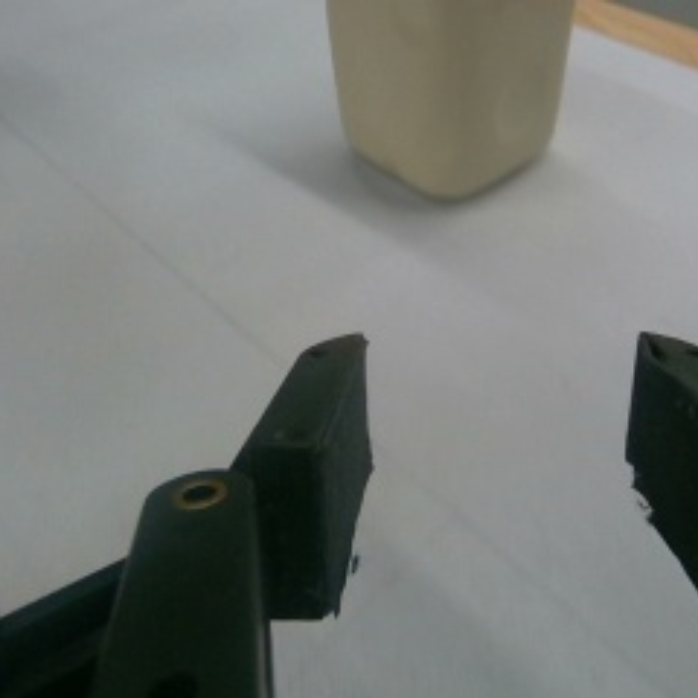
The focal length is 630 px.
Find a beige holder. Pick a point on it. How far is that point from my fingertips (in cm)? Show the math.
Where the fingertips would meet: pixel (493, 385), depth ≈ 11.2 cm
Beige holder: pixel (446, 65), depth ≈ 22.2 cm
Ahead = object depth - fingertip depth = 22.2 - 11.2 = 11.0 cm
Right of the fingertips ≈ -0.8 cm
Down from the fingertips ≈ -10.6 cm
Straight-line distance = √(ahead² + right² + down²) = √(11.0² + (-0.8)² + (-10.6)²) = 15.3 cm
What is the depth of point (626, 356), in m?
0.221
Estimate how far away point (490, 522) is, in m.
0.181
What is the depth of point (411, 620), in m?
0.163
